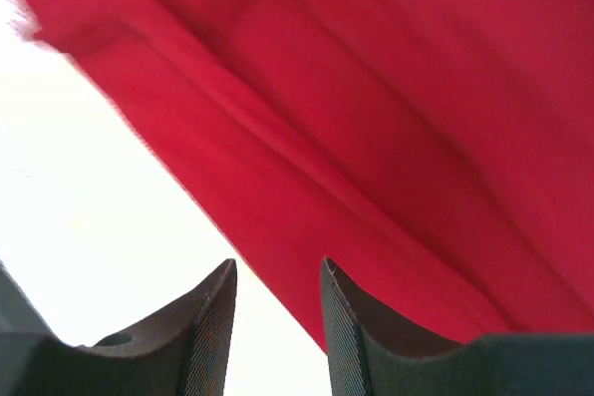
How far ahead along the tool axis is the red shirt at pixel (410, 123) from the TCP? Tell me briefly. Around 0.102 m to go.
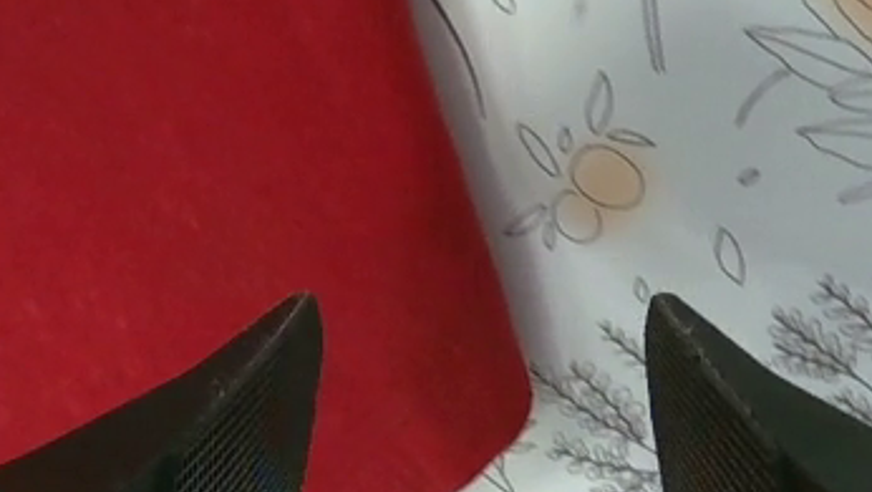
How far ahead along the tool axis is the red cloth at pixel (64, 26) from the TCP? Tell me briefly. Around 0.075 m to go.
